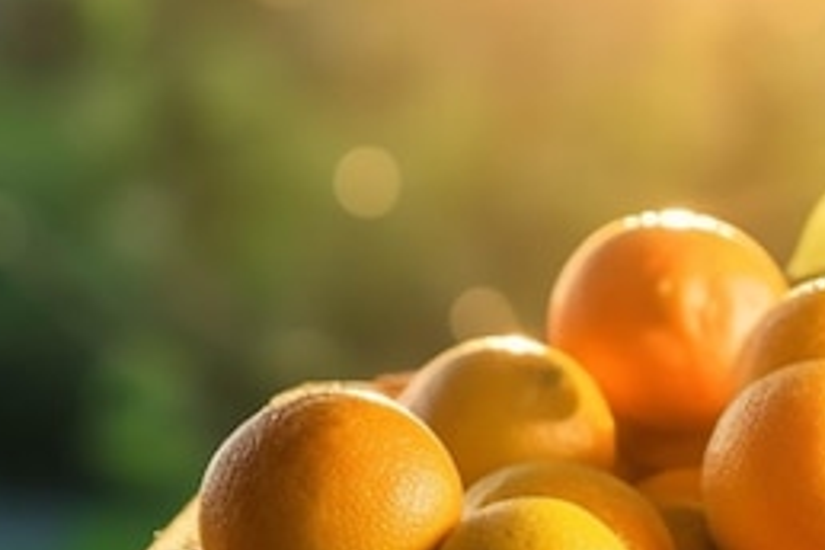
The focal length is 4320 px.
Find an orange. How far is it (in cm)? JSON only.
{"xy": [327, 497], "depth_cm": 129.0}
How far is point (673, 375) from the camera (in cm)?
146.3
